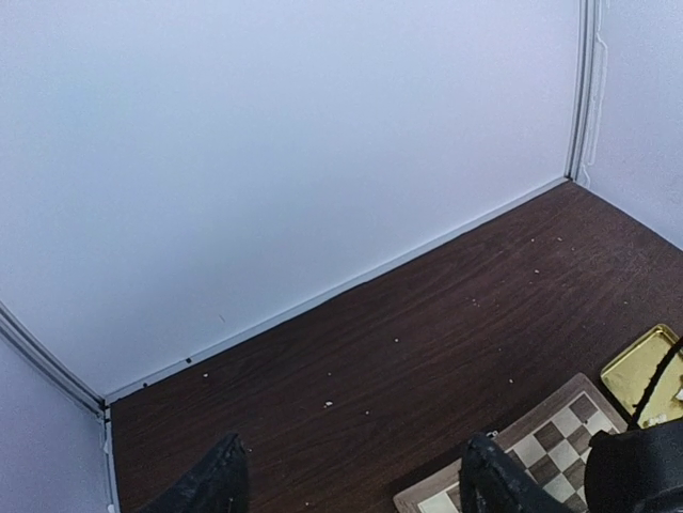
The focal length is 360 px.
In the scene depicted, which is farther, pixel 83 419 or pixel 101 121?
pixel 83 419

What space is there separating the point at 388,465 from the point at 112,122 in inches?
20.89

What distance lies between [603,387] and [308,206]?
50.6 cm

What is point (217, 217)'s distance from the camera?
47.5 cm

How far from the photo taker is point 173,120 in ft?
1.24

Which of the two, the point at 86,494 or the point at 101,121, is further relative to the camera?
the point at 86,494

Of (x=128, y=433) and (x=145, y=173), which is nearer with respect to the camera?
(x=145, y=173)

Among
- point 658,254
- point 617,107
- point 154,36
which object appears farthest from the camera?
point 617,107

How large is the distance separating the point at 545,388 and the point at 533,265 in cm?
24.4

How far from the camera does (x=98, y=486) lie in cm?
39.3

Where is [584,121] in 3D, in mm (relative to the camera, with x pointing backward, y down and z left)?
(-700, -353, -565)

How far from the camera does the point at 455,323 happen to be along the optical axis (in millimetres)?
532

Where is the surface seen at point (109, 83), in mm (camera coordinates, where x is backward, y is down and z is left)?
(-314, -211, 279)

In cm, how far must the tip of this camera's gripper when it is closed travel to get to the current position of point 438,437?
36.8

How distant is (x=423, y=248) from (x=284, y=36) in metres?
0.44

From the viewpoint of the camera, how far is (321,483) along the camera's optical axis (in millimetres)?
386

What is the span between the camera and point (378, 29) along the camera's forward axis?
42.3cm

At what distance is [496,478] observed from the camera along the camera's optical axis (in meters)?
0.07

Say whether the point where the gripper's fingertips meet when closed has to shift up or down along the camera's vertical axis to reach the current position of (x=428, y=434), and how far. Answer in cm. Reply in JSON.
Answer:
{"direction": "down", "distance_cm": 15.6}

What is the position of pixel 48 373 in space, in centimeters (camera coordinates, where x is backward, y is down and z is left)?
(-43.0, 17.5, 49.9)

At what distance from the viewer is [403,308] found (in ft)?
1.87

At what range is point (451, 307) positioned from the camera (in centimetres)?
55.6

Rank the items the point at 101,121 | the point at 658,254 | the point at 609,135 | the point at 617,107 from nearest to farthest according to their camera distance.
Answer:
the point at 101,121, the point at 658,254, the point at 617,107, the point at 609,135

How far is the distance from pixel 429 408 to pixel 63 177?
0.56 metres

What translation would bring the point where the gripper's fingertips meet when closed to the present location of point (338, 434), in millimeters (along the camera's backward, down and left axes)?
(-339, 163, 18)

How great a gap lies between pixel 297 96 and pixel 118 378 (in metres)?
0.56

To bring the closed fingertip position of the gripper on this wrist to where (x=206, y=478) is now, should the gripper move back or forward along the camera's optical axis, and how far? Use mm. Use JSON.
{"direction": "back", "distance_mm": 26}
